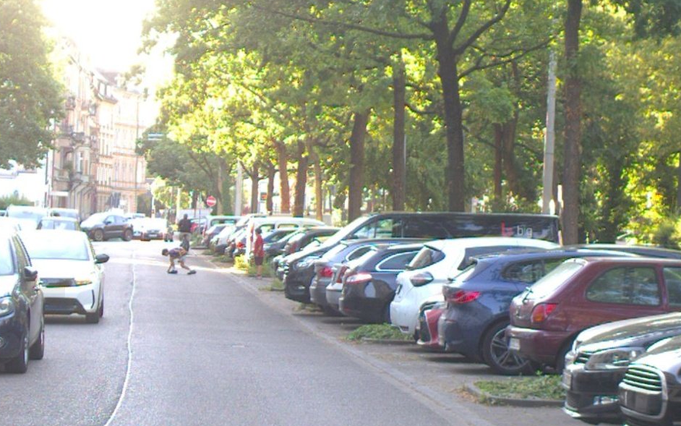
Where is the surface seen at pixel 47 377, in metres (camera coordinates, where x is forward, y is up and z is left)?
(24.56, -1.63, 2.92)

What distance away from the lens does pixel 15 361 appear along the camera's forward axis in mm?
24462

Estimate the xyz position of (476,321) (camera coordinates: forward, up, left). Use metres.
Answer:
(28.55, -1.24, -1.56)

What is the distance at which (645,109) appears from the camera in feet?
260

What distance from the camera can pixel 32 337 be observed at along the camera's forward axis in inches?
959

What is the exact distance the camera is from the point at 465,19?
48.9 metres

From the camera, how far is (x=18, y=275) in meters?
24.5

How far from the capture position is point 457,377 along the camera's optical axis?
2798 centimetres

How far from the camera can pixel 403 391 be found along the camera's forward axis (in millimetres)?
25349

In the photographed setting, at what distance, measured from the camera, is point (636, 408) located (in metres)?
16.7

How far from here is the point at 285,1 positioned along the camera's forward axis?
48.8m
